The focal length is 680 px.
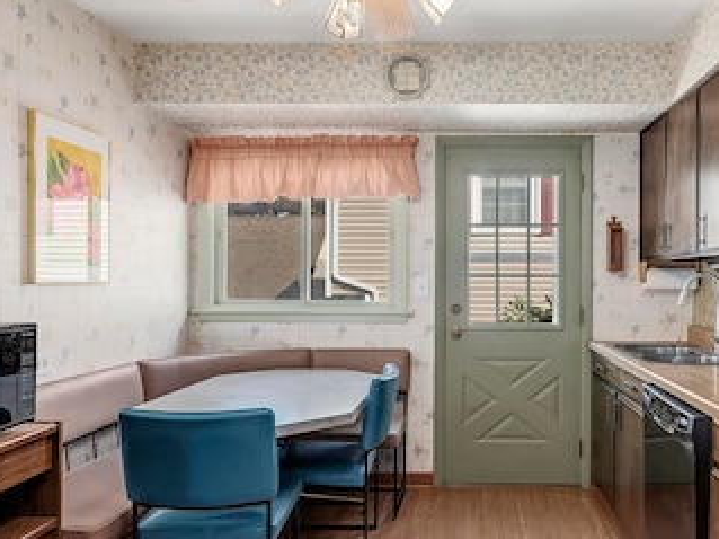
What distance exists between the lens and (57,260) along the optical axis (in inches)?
124

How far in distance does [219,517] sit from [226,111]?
2.32 m

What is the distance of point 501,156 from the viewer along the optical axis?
4.18 metres

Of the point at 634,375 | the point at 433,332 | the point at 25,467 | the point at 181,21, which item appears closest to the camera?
the point at 25,467

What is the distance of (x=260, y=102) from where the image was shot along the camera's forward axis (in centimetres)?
378

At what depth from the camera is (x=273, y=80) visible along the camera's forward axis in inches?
148

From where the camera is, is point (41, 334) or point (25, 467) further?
point (41, 334)

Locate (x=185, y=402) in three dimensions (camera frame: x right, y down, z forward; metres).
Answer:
(-0.74, 0.59, 3.11)

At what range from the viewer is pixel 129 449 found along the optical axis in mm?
2335

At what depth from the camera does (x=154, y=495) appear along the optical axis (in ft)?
7.73

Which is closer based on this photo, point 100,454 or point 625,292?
point 100,454

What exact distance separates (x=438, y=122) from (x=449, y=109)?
0.33 metres

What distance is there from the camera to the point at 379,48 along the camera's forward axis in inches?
144

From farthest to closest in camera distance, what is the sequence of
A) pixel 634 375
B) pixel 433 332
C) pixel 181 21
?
pixel 433 332 → pixel 181 21 → pixel 634 375

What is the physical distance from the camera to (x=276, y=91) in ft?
12.3

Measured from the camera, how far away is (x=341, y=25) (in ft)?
7.41

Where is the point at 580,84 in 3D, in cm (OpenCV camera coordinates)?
(118, -98, 350)

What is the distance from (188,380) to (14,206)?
133 cm

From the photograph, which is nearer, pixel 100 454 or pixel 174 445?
pixel 174 445

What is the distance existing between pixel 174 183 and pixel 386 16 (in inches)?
89.6

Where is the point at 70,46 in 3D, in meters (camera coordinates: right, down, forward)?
(-1.27, -1.00, 3.32)

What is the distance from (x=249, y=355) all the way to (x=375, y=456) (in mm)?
1029

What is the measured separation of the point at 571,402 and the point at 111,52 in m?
3.20
